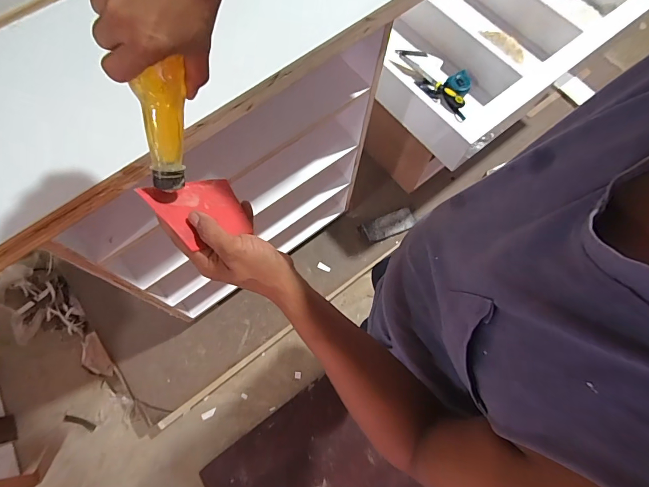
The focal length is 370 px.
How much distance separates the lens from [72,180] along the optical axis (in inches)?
17.33

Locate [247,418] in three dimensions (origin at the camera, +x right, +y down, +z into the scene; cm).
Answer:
(-28.2, 63.7, 130.7)

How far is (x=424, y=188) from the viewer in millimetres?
1527

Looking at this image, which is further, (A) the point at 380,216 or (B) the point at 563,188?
(A) the point at 380,216

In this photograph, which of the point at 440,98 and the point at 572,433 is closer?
the point at 572,433

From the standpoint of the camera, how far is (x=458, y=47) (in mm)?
1162

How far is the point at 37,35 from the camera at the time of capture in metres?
0.61

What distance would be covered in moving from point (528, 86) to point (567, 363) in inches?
43.87

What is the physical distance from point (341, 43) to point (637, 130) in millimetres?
426

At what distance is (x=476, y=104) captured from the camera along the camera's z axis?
1.13 meters

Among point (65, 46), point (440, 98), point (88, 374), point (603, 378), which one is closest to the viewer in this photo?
point (603, 378)

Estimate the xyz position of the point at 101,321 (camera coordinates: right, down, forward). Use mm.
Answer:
(-759, 266, 1203)

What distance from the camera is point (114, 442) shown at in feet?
4.08

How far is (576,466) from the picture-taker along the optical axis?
0.581 ft

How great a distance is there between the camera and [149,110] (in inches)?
12.57

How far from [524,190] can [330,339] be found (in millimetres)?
216

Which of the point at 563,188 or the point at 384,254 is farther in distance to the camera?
the point at 384,254

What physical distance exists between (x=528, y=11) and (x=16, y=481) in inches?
88.76

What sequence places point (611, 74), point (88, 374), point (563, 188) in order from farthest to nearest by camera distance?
point (611, 74) > point (88, 374) > point (563, 188)

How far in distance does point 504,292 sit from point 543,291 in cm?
2.8

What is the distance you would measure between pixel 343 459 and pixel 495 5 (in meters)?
1.60

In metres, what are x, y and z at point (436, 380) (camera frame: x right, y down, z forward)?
(0.127, 0.158, 0.428)

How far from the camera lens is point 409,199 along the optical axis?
5.019ft
